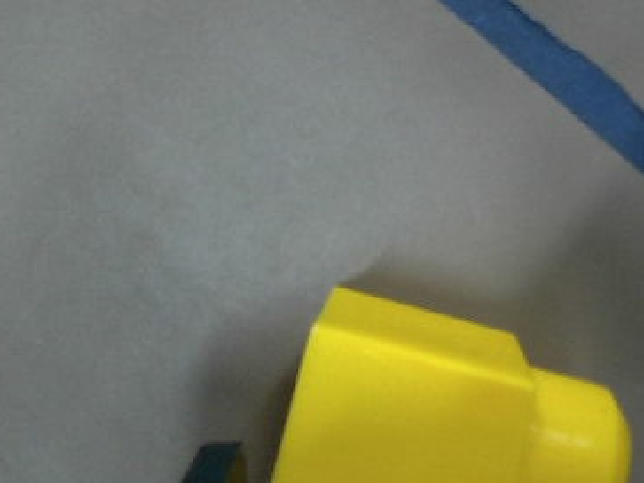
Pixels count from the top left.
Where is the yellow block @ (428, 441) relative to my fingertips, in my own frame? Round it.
left: 1 cm, up: 2 cm, back: 3 cm
